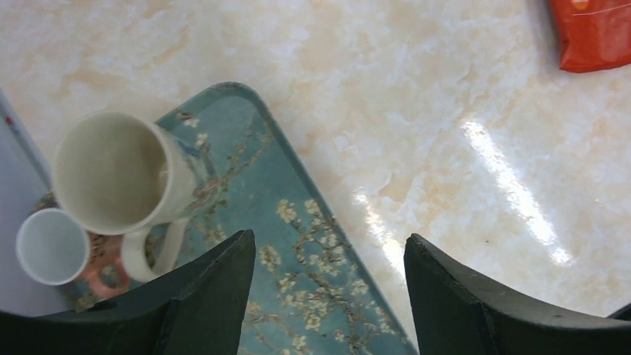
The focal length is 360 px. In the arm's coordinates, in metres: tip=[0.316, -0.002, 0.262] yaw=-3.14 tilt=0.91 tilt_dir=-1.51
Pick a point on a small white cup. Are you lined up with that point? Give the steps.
Small white cup: pixel (51, 246)
Where the gripper would land if lowered vertically: (342, 223)
Gap right in the picture ≈ -0.272 m
Gap up in the picture ≈ -0.021 m
Picture right, in the arm's axes = (cos(yaw), sin(yaw)) = (cos(-3.14), sin(-3.14)) = (-1.000, -0.002)
Picture up, in the arm's axes = (-sin(yaw), cos(yaw)) = (0.002, -1.000)
Move = gap right × picture right + gap up × picture up = -0.272 × (-1.000, -0.002) + (-0.021) × (0.002, -1.000) = (0.272, 0.022) m
Target = tip + move = (0.316, -0.002) + (0.272, 0.022) = (0.588, 0.020) m
Distance to move = √(0.272² + 0.022²) = 0.273 m
Lined up (within 0.02 m)? 0.273 ≥ 0.02, so no
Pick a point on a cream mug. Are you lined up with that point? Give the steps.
Cream mug: pixel (112, 172)
Where the gripper would land if lowered vertically: (342, 223)
Gap right in the picture ≈ -0.203 m
Gap up in the picture ≈ 0.047 m
Picture right, in the arm's axes = (cos(yaw), sin(yaw)) = (cos(-3.14), sin(-3.14)) = (-1.000, -0.002)
Picture up, in the arm's axes = (-sin(yaw), cos(yaw)) = (0.002, -1.000)
Move = gap right × picture right + gap up × picture up = -0.203 × (-1.000, -0.002) + 0.047 × (0.002, -1.000) = (0.203, -0.047) m
Target = tip + move = (0.316, -0.002) + (0.203, -0.047) = (0.519, -0.049) m
Distance to move = √(0.203² + (-0.047)²) = 0.208 m
Lined up (within 0.02 m)? 0.208 ≥ 0.02, so no
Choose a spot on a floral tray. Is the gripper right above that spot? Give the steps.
Floral tray: pixel (317, 270)
Where the gripper would land if lowered vertically: (342, 223)
Gap right in the picture ≈ -0.027 m
Gap up in the picture ≈ -0.051 m
Picture right, in the arm's axes = (cos(yaw), sin(yaw)) = (cos(-3.14), sin(-3.14)) = (-1.000, -0.002)
Picture up, in the arm's axes = (-sin(yaw), cos(yaw)) = (0.002, -1.000)
Move = gap right × picture right + gap up × picture up = -0.027 × (-1.000, -0.002) + (-0.051) × (0.002, -1.000) = (0.027, 0.051) m
Target = tip + move = (0.316, -0.002) + (0.027, 0.051) = (0.343, 0.049) m
Distance to move = √(0.027² + 0.051²) = 0.058 m
Lined up (within 0.02 m)? 0.058 ≥ 0.02, so no
